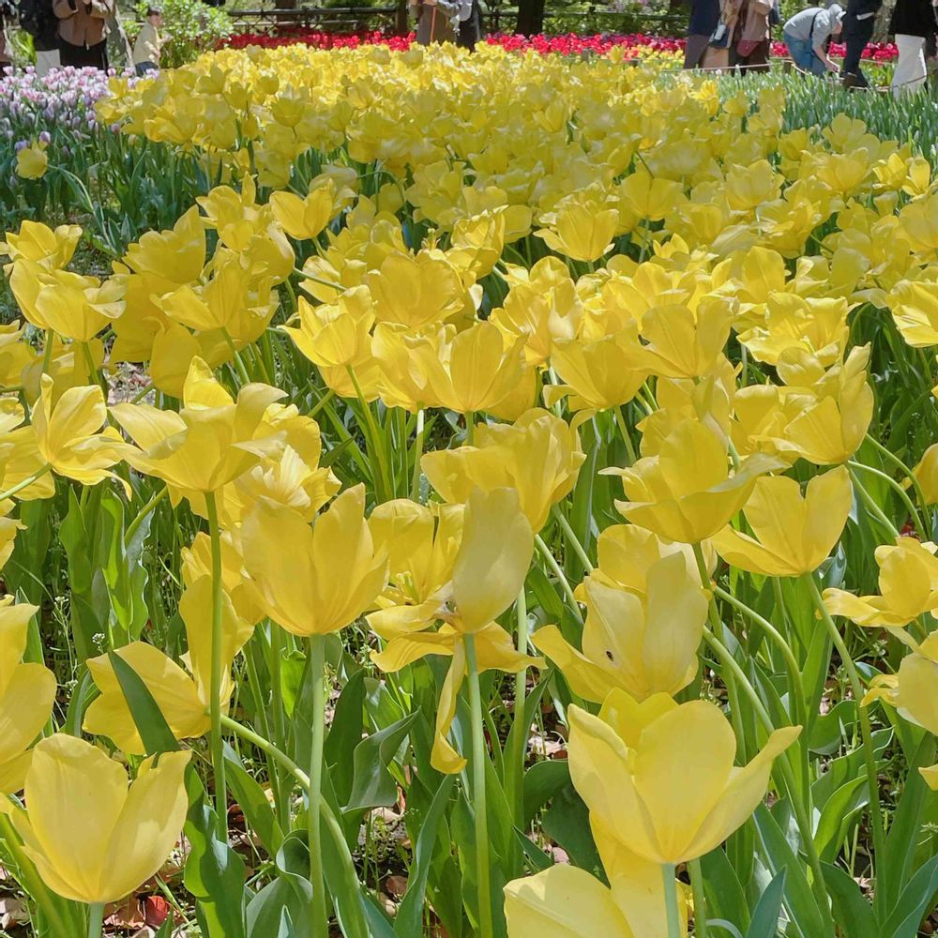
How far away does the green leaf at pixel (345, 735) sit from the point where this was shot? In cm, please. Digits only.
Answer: 93.8
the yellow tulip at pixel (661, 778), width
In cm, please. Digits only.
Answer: 9.4
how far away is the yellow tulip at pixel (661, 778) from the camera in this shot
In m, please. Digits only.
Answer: 0.816
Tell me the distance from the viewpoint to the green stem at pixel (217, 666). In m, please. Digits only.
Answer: 0.880
